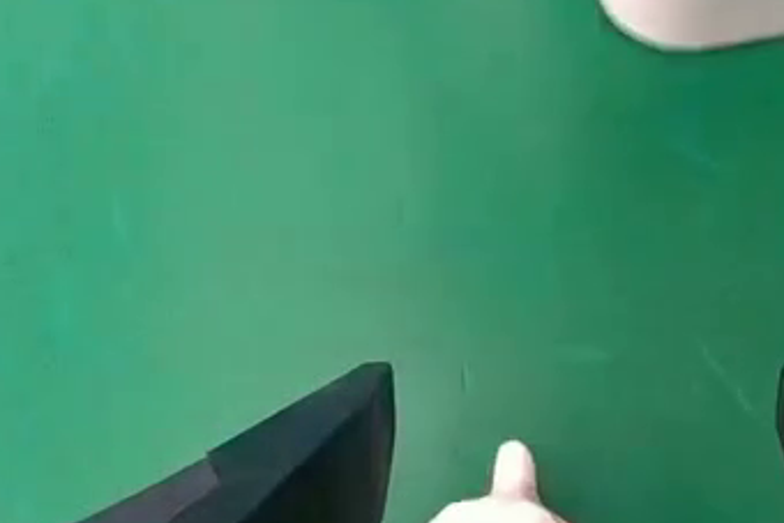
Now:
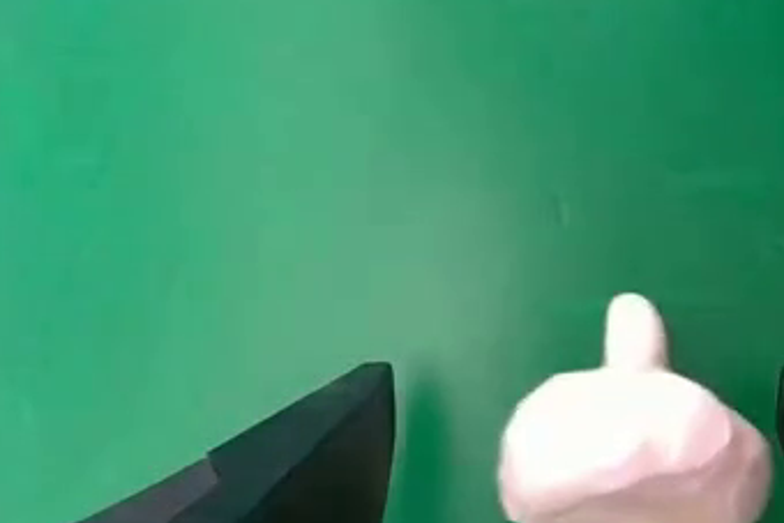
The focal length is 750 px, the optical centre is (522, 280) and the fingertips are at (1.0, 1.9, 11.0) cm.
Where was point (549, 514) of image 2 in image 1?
out of view
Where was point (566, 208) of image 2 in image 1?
[468, 377]
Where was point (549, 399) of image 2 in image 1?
[446, 519]
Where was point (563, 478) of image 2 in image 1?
out of view
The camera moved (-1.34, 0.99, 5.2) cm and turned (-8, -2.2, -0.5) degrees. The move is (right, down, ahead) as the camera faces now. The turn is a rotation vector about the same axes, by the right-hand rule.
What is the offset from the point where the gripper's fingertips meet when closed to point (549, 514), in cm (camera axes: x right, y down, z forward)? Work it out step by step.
Same point in image 1: out of view, so can't triangulate
Estimated depth ≈ 9.5 cm
Right of the camera = (x − centre x) × depth ÷ focal length = (549 − 522) × 9.5 ÷ 750 = 0.3 cm
Down from the camera = (y − centre y) × depth ÷ focal length = (514 − 280) × 9.5 ÷ 750 = 3.0 cm
From the fingertips = (right, down, depth) − fingertips = (0.3, 3.0, 9.5) − (1.0, 1.9, 11.0) = (-0.7, 1.1, -1.5) cm
Would closing now pinch that exact spot? yes
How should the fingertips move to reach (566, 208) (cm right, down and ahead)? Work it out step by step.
Same point in image 1: (468, 377)
Lens distortion: small
With the camera's turn undone = (468, 377) rotated by (8, 2.2, 0.5) degrees = (497, 271)
Shift in x = 497 − 566 = -69 px
Pixels from centre = 497 − 522 = -25 px
Depth = (focal length × move right − pixels from centre × move ahead) ÷ shift = (750 × (-1.34) − (-25) × 5.2) ÷ (-69) = (-1005 − (-130)) ÷ (-69) = -875 ÷ (-69) = 12.7 cm
Right of the camera = (x − centre x) × depth ÷ focal length = (566 − 522) × 12.7 ÷ 750 = 0.7 cm
Down from the camera = (y − centre y) × depth ÷ focal length = (208 − 280) × 12.7 ÷ 750 = -1.2 cm
From the fingertips = (right, down, depth) − fingertips = (0.7, -1.2, 12.7) − (1.0, 1.9, 11.0) = (-0.3, -3.1, 1.7) cm
Would closing now pinch that exact spot? no
